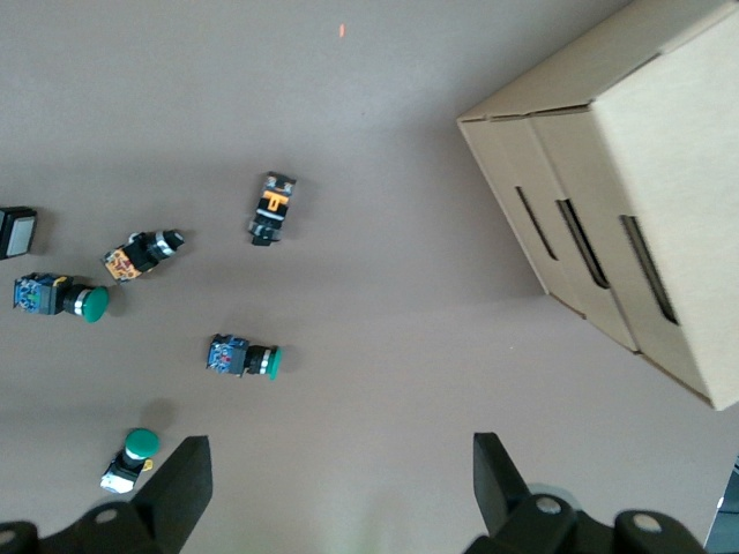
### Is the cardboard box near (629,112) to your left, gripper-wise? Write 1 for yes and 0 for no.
0

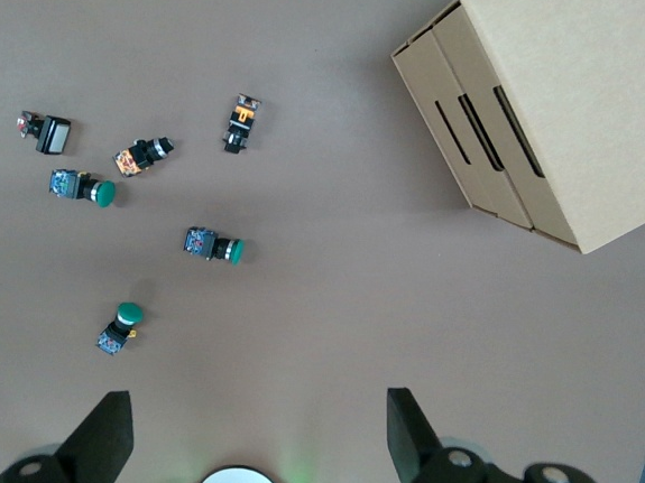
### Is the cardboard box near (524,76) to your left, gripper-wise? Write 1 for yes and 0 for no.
0

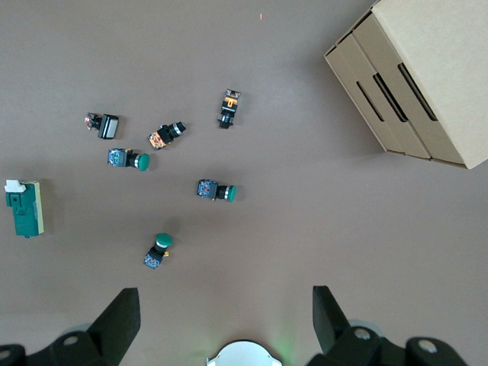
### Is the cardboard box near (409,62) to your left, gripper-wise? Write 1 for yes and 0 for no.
0

